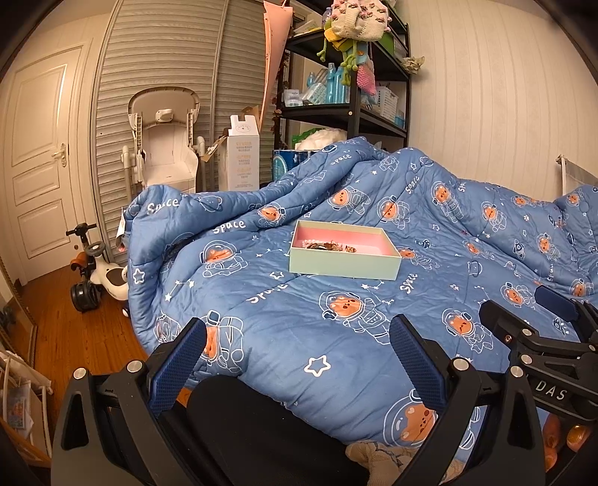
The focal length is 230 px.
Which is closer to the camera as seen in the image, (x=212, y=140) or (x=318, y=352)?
(x=318, y=352)

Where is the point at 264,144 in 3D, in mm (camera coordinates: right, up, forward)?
(-306, 951, 1862)

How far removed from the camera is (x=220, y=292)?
1.040 feet

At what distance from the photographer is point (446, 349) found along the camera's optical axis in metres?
0.237

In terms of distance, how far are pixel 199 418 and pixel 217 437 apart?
0.121ft

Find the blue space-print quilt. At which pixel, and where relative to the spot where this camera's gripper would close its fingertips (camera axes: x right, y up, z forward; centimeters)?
(336, 337), offset (4.6, -6.7, 12.7)

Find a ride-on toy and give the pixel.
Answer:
[93,269]

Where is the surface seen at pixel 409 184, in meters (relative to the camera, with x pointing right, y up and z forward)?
(0.324, 0.197, 0.598)

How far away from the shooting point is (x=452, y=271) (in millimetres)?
426

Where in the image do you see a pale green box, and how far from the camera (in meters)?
[344, 265], 0.388 meters

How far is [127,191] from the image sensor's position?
1.014m

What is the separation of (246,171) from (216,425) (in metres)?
0.747

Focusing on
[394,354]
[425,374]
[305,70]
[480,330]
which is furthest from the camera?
[305,70]

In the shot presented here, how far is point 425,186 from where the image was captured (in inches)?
23.64

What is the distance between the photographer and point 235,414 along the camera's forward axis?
204 mm

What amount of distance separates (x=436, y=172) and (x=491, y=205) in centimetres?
22.6

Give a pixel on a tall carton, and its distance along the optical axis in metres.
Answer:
(243, 157), 0.730 metres

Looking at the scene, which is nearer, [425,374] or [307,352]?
[425,374]

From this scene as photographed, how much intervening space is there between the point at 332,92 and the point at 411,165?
1.939ft

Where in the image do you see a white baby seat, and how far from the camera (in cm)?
(165, 150), 117.8 cm

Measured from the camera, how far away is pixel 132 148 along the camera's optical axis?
3.304 ft

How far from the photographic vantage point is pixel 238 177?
75.2 cm
